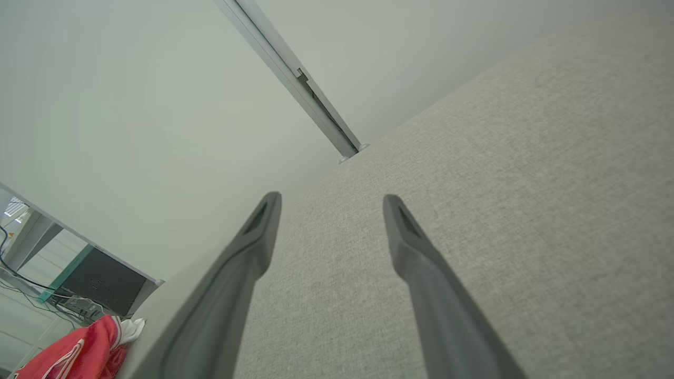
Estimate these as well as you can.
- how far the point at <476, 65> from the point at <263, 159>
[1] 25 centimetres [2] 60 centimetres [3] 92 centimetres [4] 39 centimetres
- 2
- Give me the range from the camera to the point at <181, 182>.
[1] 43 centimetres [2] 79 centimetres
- 2
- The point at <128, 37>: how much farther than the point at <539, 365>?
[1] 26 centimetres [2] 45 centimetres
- 2
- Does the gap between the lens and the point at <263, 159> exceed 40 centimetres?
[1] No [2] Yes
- 2
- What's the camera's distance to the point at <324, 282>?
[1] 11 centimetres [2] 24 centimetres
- 2
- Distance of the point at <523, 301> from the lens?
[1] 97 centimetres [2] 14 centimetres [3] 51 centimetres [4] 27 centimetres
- 2
